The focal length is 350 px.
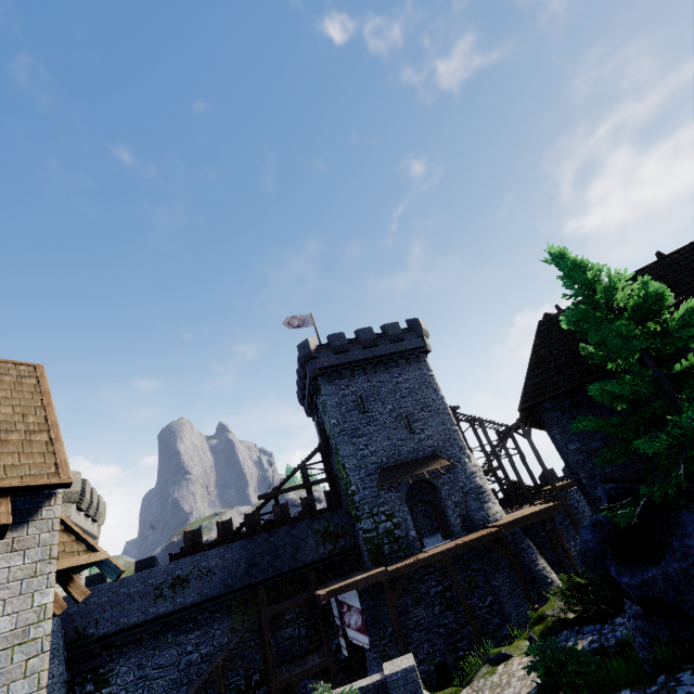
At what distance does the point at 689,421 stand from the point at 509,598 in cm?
2072

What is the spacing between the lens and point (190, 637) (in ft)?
67.7

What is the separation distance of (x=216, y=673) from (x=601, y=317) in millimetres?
23529

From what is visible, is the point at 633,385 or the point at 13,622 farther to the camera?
the point at 633,385

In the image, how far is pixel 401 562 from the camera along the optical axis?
2114 centimetres

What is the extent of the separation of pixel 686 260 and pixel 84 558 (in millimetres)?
18082

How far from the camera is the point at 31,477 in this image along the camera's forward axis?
520 centimetres

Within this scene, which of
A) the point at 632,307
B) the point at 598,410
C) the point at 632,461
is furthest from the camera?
the point at 598,410

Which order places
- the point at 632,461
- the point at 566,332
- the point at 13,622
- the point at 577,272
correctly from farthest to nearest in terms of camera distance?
the point at 566,332
the point at 632,461
the point at 577,272
the point at 13,622

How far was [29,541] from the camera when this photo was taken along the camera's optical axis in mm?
5016

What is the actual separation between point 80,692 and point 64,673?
5.64 ft

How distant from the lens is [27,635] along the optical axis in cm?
457

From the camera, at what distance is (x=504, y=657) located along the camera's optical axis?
13.9 meters

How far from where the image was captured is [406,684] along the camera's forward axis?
1031 cm

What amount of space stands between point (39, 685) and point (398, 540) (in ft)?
71.6

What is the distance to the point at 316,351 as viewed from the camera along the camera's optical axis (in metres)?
28.8

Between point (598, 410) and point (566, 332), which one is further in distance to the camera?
point (566, 332)

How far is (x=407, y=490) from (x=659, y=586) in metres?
19.6

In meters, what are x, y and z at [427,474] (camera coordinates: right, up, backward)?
(5.94, -9.37, -25.53)

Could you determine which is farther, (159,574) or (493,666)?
(159,574)

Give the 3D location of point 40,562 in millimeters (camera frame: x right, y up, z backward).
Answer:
(-4411, -3099, -4996)

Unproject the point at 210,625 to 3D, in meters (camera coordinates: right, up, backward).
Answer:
(-8.27, -16.91, -21.09)

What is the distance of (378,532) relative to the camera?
23188 mm
